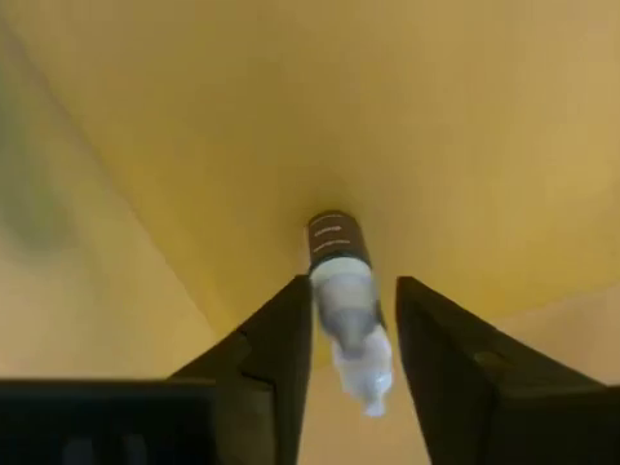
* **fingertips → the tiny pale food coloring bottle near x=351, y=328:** 0.6 inches
